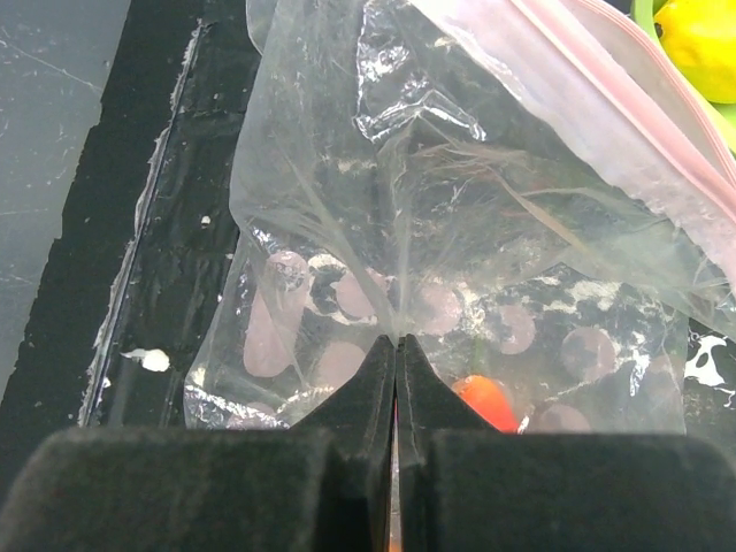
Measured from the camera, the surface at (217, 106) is 34.4cm away.
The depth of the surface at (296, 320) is 29.6cm.
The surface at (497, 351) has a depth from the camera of 26.7cm.
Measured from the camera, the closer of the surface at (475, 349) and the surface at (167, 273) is the surface at (475, 349).
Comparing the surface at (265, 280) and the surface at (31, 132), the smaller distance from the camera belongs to the surface at (265, 280).
